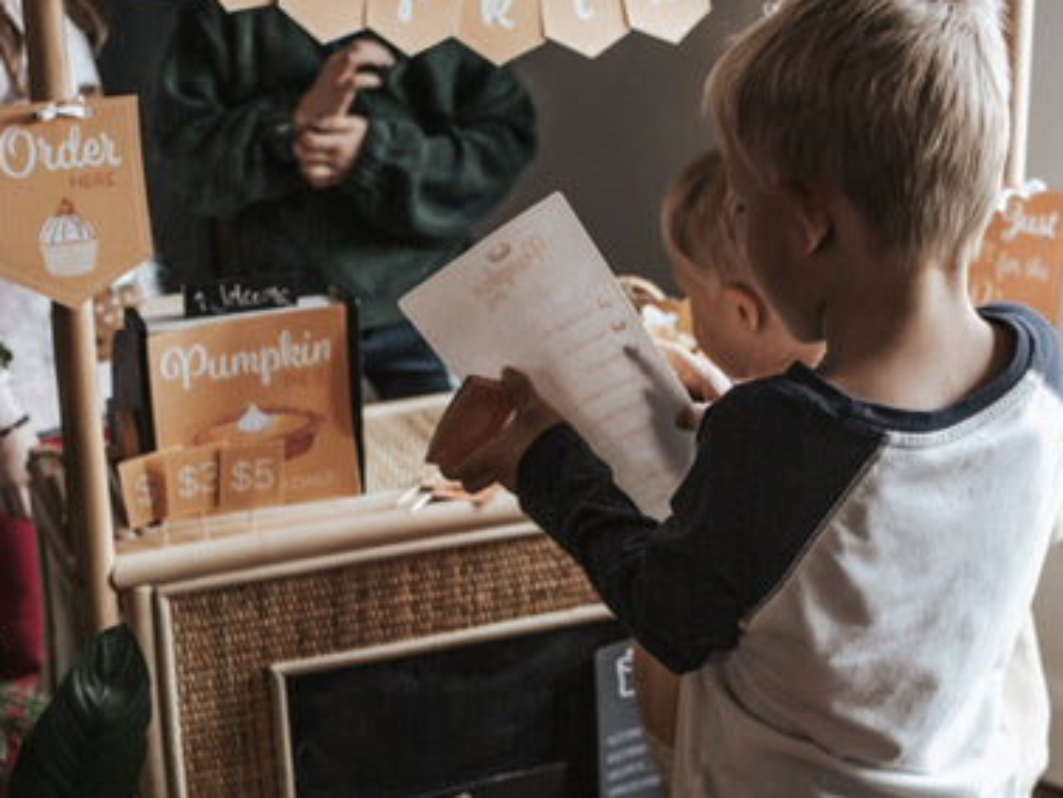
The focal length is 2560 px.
Query: which one is more distant the wooden play stand at (376, 542) or the paper menu at (562, 342)
Result: the wooden play stand
Query: which one is more distant the spot at (418, 201) or the spot at (241, 621)
Result: the spot at (418, 201)
Query: which one is more distant the spot at (274, 556) or the spot at (379, 207)
Result: the spot at (379, 207)
